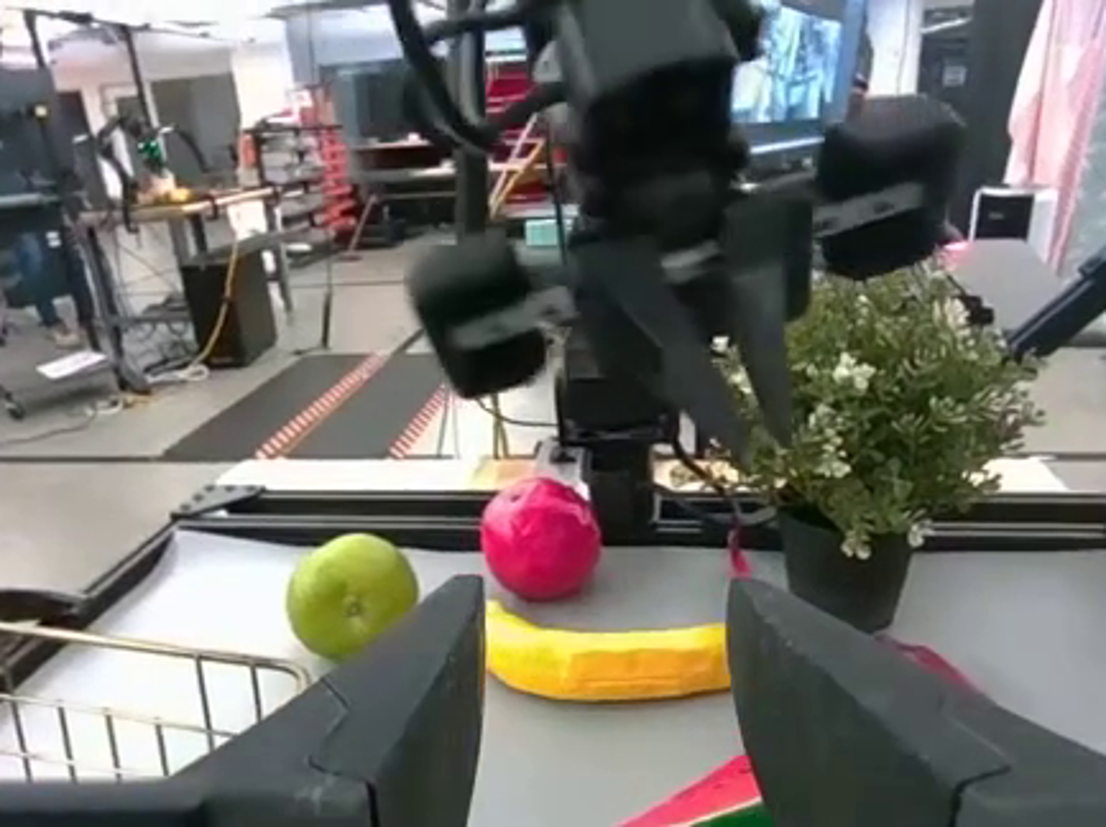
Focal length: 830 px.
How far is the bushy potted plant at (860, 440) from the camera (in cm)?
45.1
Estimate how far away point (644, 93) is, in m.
0.246
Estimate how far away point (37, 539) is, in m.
2.597
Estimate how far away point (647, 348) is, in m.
0.263
